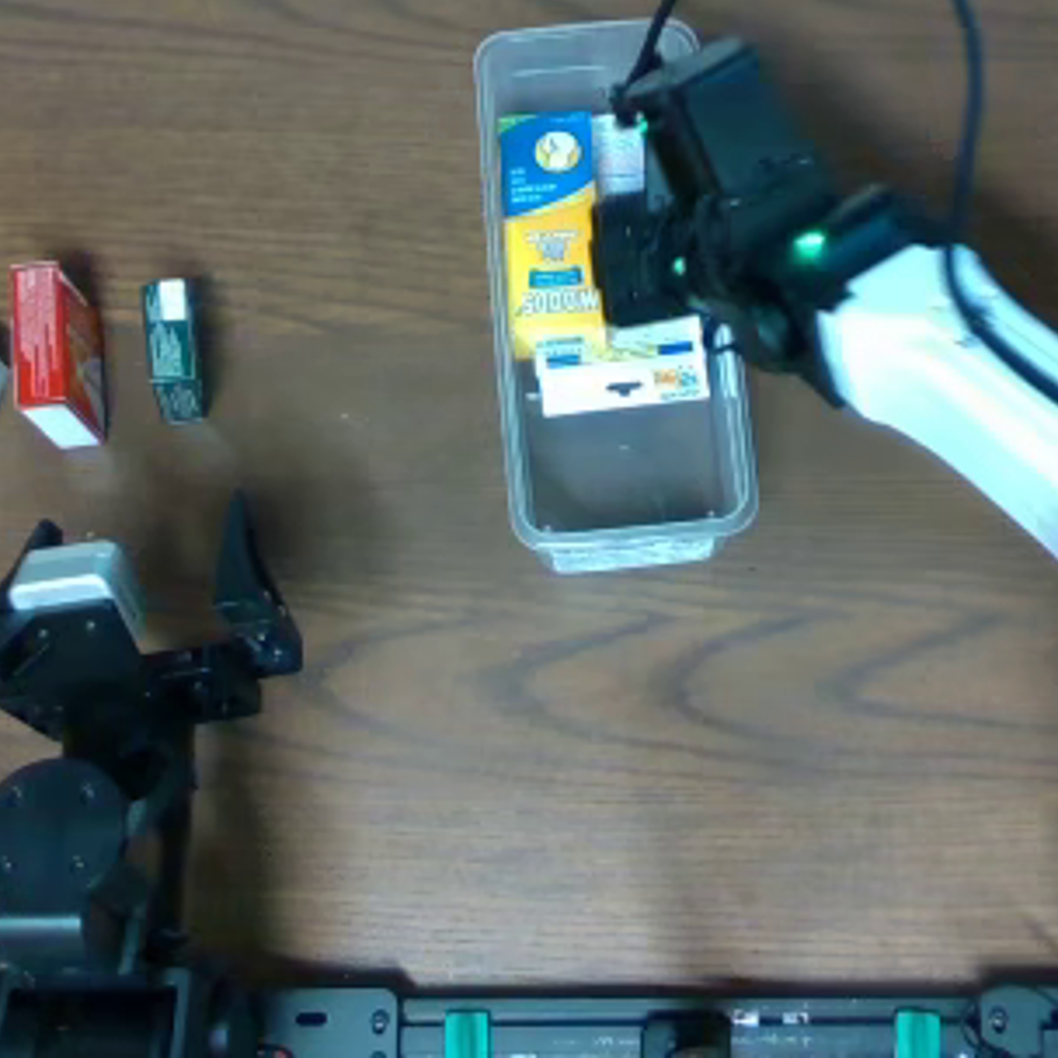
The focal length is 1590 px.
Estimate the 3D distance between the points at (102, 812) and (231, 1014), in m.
0.17
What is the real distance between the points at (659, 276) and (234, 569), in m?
0.25
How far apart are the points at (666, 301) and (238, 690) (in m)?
0.28
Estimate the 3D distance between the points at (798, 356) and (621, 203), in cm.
17.3
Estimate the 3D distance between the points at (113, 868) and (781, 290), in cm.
34.0
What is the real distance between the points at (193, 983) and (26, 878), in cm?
10.4
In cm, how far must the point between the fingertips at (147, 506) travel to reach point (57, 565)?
5.2
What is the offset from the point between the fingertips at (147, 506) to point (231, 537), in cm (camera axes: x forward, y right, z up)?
-3.5, 4.8, -1.3
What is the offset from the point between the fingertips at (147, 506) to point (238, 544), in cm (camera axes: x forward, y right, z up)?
-3.9, 5.2, -1.6
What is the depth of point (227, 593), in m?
0.70
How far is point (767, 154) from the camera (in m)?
0.67
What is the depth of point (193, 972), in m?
0.66
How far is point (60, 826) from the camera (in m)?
0.59
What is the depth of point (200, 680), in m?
0.70
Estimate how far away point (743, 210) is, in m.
0.67
